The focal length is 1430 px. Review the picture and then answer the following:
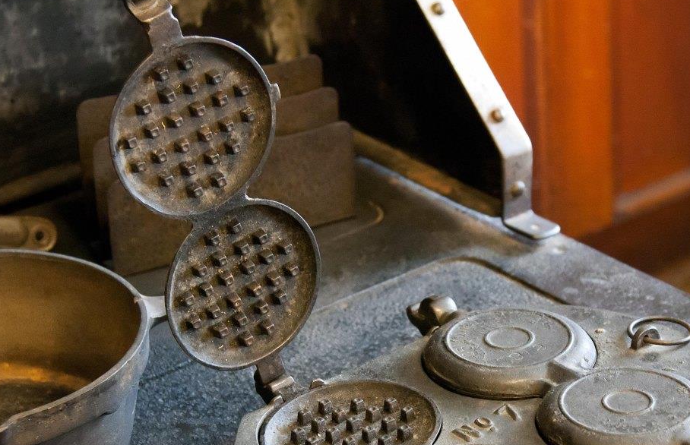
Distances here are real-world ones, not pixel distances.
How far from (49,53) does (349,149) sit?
1.32 feet

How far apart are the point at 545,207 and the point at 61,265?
114 cm

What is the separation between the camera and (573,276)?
151 centimetres

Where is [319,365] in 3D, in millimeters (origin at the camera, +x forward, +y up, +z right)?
(1399, -140, -25)

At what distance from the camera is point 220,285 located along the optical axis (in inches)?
47.8

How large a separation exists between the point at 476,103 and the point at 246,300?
51cm

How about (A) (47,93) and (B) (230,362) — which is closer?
(B) (230,362)

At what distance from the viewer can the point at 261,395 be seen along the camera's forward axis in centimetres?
126

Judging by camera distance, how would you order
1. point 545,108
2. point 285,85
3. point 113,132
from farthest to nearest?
1. point 545,108
2. point 285,85
3. point 113,132

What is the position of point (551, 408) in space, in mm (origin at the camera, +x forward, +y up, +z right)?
(1123, -146, 162)

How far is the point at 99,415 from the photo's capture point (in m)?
1.17

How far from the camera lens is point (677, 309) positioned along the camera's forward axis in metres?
1.42

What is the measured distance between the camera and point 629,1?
2.30 meters

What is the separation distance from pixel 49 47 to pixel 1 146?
0.44ft

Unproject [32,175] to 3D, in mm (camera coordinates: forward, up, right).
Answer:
(1785, 58, -388)

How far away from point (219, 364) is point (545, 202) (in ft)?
3.96

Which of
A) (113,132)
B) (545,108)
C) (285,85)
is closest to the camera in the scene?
(113,132)

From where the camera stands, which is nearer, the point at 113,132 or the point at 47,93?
the point at 113,132

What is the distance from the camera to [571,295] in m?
1.47

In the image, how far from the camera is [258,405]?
1.36 meters

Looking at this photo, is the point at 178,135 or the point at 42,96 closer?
the point at 178,135

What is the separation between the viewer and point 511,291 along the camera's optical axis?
1.50 metres

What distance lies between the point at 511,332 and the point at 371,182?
0.57m
